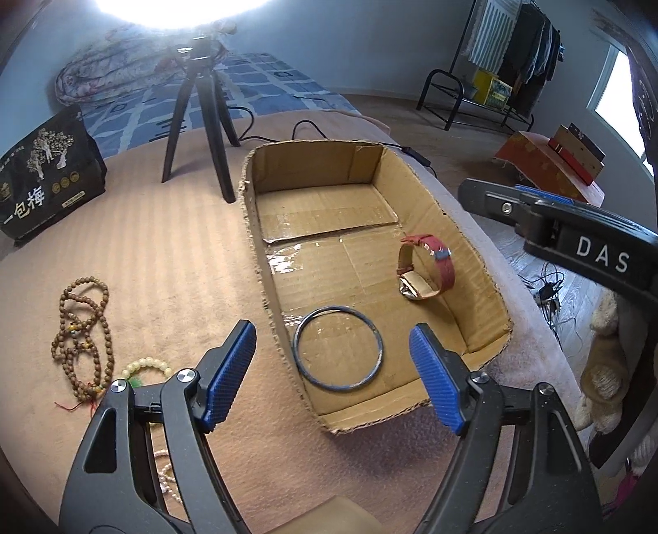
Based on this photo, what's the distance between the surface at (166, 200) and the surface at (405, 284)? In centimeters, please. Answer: Roughly 29.9 cm
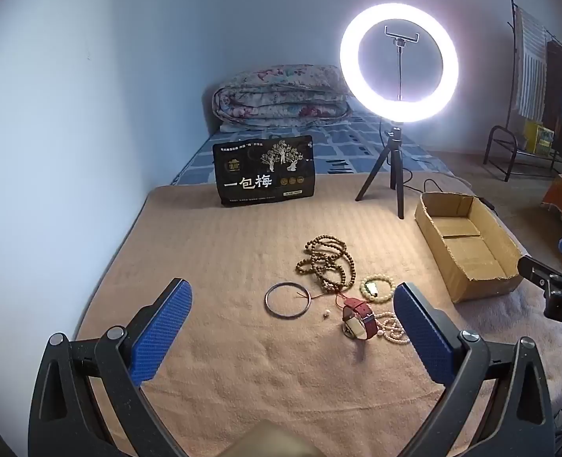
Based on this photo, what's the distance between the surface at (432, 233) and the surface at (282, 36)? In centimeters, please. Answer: Roughly 155.3 cm
